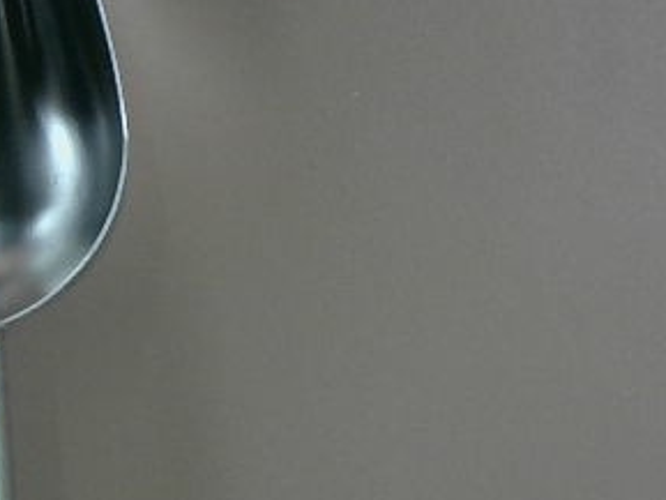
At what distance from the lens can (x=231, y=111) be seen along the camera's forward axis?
12.64 inches

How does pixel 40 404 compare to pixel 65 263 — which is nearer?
pixel 65 263

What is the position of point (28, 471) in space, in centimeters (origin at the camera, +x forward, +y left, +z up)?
(34.3, 9.4, -6.8)

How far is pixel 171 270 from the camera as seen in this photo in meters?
0.33

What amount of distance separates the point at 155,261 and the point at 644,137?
154mm

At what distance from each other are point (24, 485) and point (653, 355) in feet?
0.66

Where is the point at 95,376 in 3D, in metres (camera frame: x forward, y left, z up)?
(0.337, 0.072, -0.039)

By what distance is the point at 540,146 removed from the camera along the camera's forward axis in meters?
0.32

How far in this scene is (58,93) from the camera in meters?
0.30

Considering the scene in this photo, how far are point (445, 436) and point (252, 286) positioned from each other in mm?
77

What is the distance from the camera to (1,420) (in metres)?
0.30

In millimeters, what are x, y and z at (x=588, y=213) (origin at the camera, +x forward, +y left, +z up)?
(323, -79, 11)

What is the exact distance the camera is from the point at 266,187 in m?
0.33

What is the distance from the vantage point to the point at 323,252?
328mm

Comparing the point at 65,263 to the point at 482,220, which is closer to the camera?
the point at 65,263

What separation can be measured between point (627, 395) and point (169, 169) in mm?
159

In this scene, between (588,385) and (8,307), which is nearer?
(8,307)

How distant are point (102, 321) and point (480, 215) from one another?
12.0 centimetres

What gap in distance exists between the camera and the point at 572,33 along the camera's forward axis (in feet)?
1.03

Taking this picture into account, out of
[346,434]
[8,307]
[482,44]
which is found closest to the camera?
[8,307]

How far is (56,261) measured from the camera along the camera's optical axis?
29.7cm

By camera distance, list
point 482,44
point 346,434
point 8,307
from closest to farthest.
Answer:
point 8,307 → point 482,44 → point 346,434

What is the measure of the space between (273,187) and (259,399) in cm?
6.7
